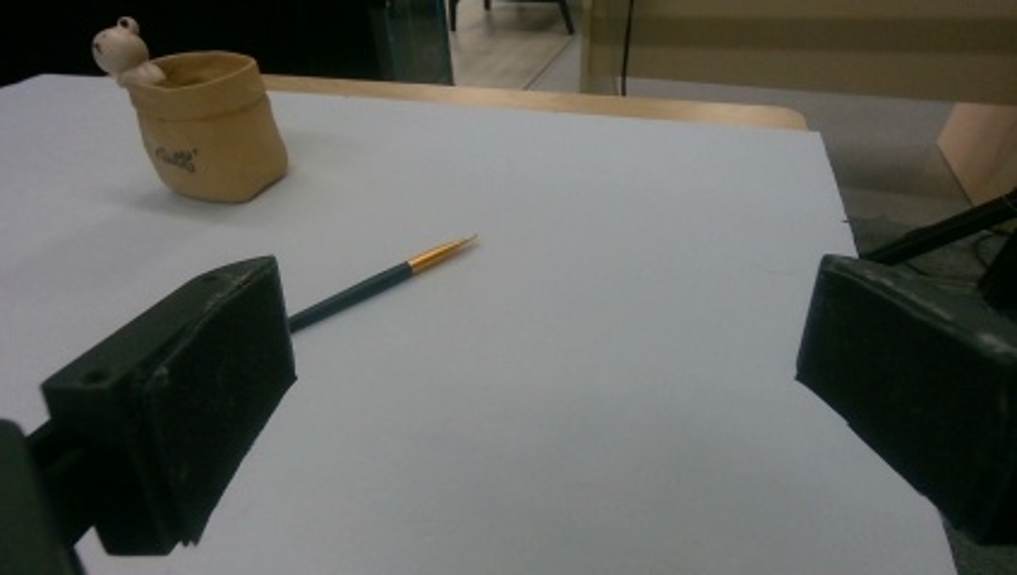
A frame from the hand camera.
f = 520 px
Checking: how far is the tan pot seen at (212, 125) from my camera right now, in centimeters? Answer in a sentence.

Relative to the camera, the tan pot seen at (212, 125) sits at a depth of 31 centimeters.

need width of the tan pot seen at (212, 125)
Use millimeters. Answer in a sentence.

To fit around the tan pot seen at (212, 125), the fingers should spread 79 millimeters.

